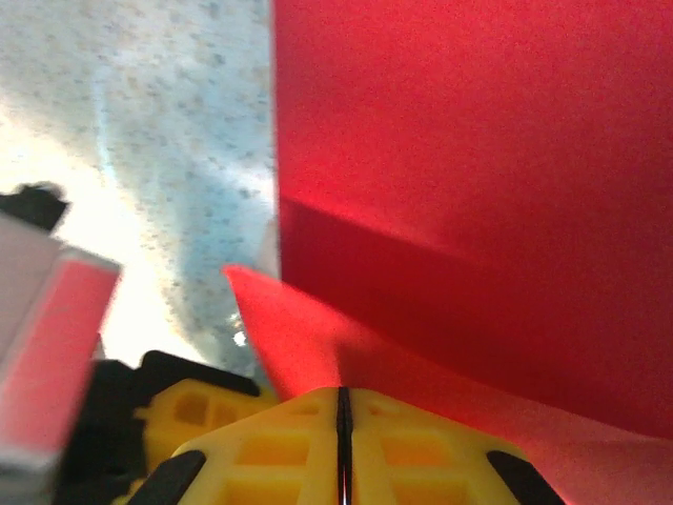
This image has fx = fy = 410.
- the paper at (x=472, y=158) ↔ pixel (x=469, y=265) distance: 2.0 cm.
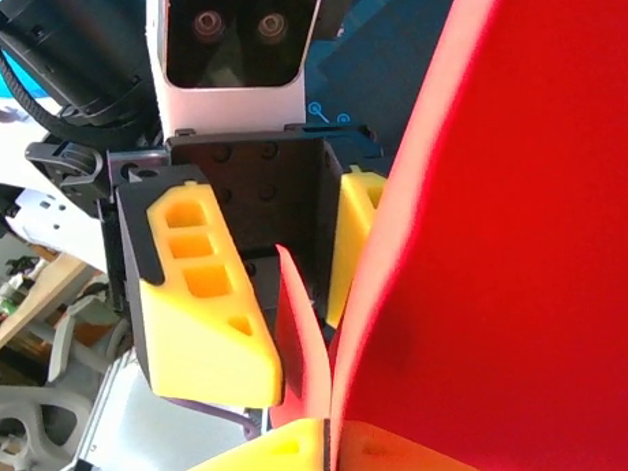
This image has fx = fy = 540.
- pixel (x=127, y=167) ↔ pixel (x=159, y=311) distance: 6.5 cm.
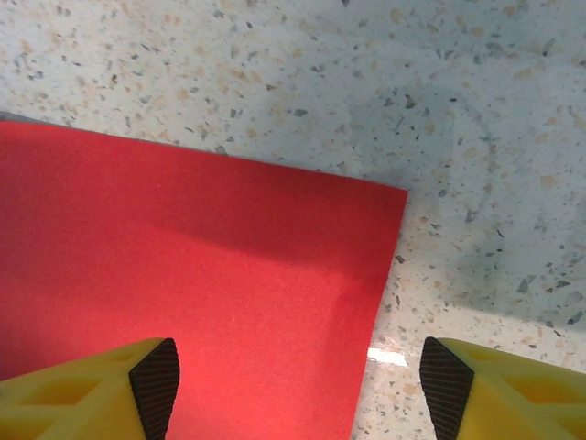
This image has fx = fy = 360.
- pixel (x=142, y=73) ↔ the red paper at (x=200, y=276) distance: 7.0 cm.
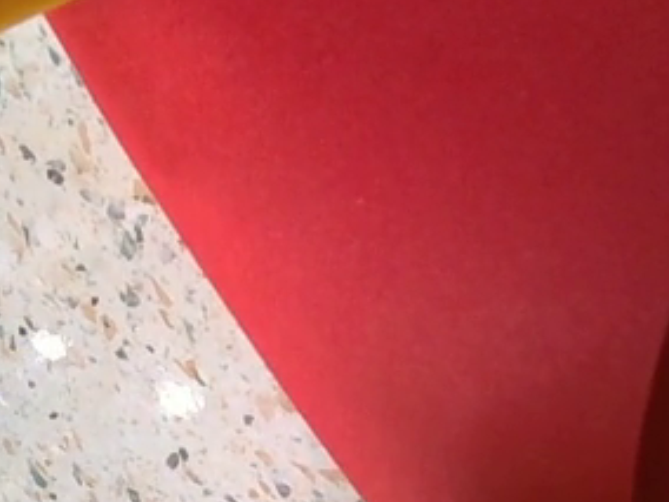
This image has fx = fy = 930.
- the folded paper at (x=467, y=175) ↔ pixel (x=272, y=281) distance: 2.5 cm.
